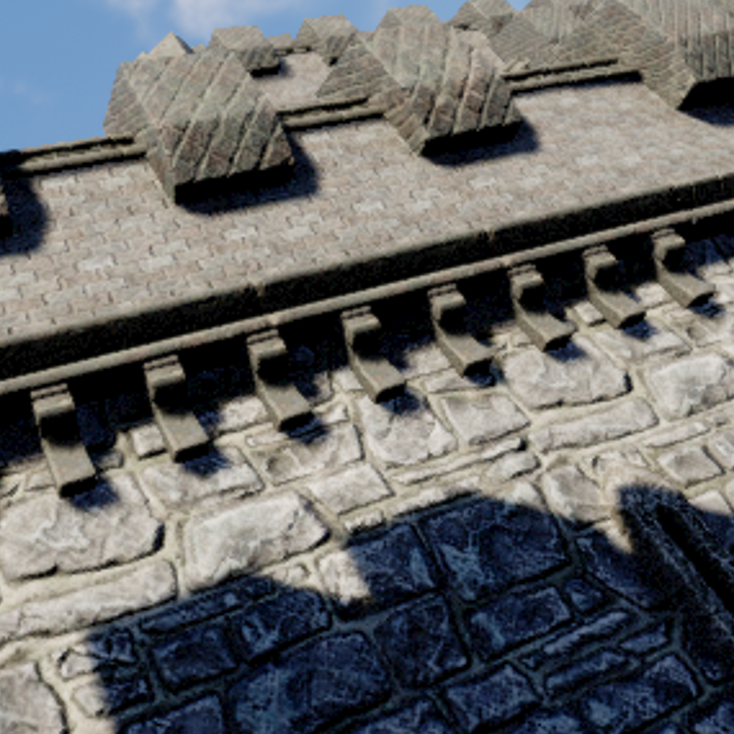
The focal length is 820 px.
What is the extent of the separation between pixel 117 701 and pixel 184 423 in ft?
7.57

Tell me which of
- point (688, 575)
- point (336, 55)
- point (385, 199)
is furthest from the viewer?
point (336, 55)

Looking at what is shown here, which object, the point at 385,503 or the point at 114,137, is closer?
the point at 385,503

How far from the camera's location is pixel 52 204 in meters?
7.66

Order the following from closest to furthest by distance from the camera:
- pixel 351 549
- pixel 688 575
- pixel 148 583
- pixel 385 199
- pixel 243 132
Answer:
pixel 148 583
pixel 351 549
pixel 688 575
pixel 243 132
pixel 385 199

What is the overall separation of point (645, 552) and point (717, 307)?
3569mm

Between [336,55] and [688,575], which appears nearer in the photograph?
[688,575]

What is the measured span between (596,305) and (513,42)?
518 inches

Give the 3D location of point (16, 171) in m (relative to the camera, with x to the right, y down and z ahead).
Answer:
(-3.51, -1.97, 7.70)

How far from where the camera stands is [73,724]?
215 inches

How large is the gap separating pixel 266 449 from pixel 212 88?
4009 mm

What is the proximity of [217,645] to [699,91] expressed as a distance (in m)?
9.38

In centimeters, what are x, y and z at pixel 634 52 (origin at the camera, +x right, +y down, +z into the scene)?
(347, -425, 1183)

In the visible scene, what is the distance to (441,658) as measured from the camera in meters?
6.56

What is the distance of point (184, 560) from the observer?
640 centimetres

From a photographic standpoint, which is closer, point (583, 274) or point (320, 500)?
point (320, 500)

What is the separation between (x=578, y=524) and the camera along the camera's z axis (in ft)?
25.2

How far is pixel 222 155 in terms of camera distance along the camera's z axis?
8198 mm

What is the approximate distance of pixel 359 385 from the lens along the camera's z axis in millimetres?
7960

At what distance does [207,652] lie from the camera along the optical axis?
6029 mm

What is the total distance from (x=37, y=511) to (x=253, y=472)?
6.03ft

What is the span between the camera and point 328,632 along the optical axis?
6405 mm

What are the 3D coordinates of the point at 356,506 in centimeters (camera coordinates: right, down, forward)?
(-14, 117, 715)
